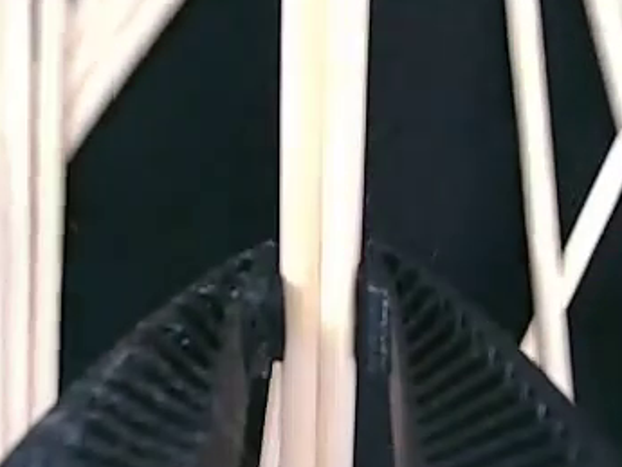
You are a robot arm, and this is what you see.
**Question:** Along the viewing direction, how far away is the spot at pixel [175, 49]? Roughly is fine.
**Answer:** About 18 cm

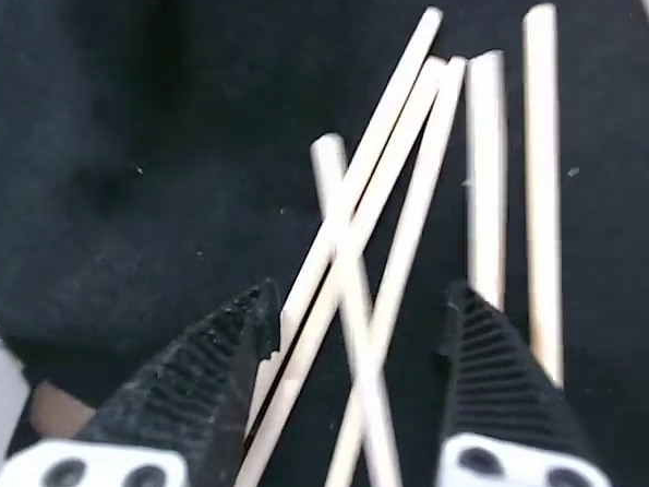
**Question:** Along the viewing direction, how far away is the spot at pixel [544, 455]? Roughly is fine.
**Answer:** About 8 cm

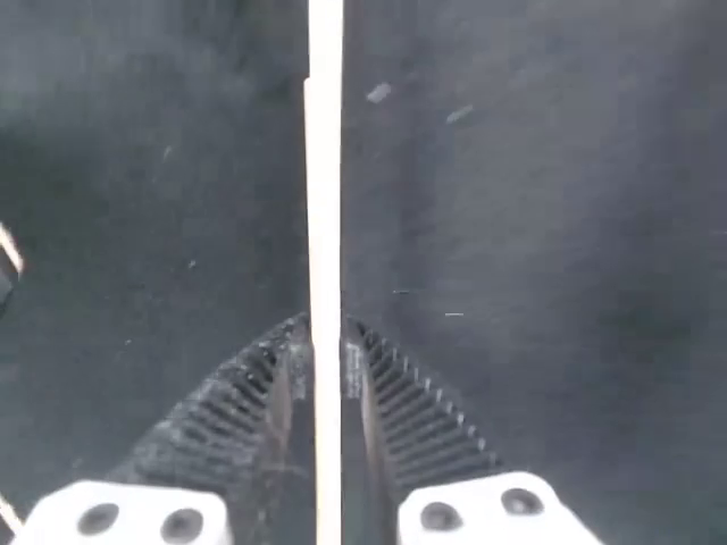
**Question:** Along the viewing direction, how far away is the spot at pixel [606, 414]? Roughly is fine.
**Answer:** About 17 cm

